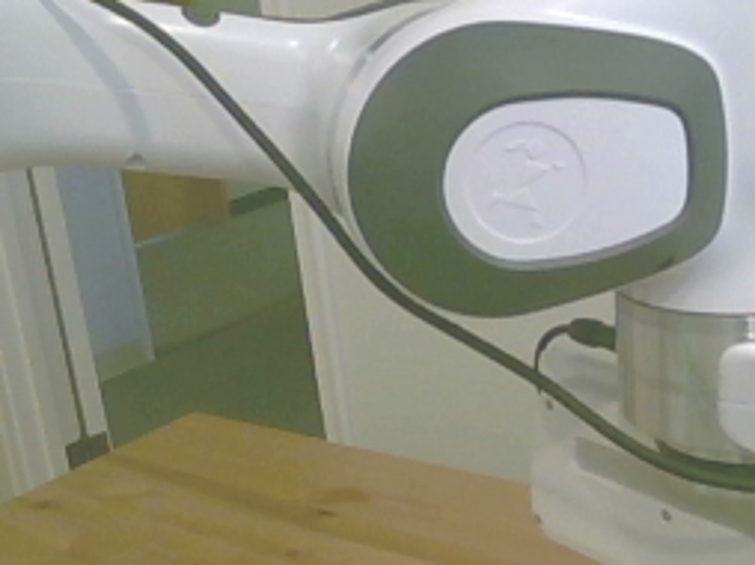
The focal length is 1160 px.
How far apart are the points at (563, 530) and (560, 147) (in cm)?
21.0
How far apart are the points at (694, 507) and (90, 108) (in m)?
0.26
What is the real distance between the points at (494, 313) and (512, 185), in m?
0.04
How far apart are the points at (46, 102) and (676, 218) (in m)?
0.21
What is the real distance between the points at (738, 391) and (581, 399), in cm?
9.8
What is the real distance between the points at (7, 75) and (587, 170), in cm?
19.4
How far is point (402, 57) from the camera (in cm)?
32.5
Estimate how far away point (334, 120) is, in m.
0.36
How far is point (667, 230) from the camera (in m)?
0.33
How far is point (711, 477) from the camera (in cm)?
38.4
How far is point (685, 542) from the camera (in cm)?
41.8
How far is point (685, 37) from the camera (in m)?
0.33
